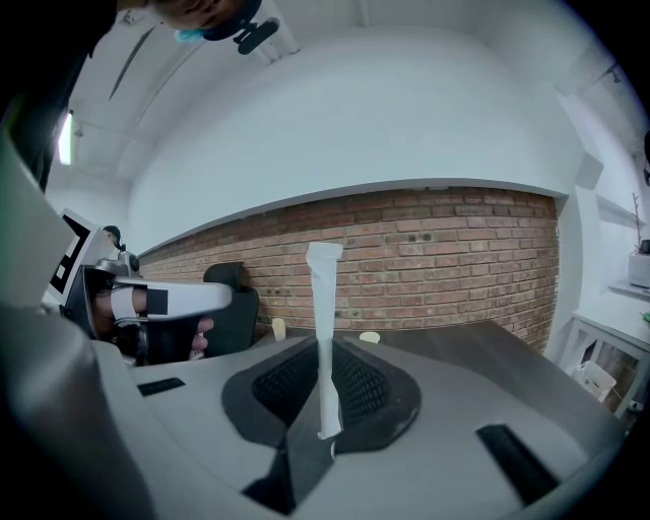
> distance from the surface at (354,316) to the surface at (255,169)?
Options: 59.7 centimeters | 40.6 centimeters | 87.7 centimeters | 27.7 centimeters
87.7 centimeters
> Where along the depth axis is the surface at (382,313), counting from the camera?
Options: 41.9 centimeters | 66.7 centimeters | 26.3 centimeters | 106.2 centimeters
66.7 centimeters
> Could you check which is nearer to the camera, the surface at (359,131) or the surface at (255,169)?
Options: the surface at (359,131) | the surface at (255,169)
the surface at (359,131)
